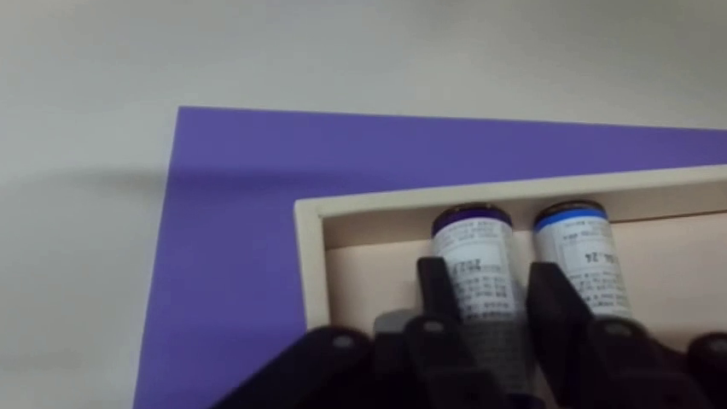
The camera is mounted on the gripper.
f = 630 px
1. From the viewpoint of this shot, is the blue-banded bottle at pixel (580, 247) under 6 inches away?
No
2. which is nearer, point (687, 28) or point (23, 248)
The nearer to the camera, of point (687, 28) and point (23, 248), is point (23, 248).
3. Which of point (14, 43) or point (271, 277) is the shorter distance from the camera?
Between point (14, 43) and point (271, 277), the lens is nearest to point (271, 277).
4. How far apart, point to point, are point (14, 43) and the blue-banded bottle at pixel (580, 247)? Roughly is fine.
Measured in 3D, the distance from point (14, 43) to the blue-banded bottle at pixel (580, 247) is 9 inches.
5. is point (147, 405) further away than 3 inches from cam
Yes
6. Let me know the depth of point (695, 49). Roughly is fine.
In camera coordinates, point (695, 49) has a depth of 11 inches.
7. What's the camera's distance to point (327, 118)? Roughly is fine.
The camera's distance to point (327, 118) comes out to 9 inches.
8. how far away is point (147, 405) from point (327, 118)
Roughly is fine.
The distance from point (327, 118) to point (147, 405) is 5 inches.
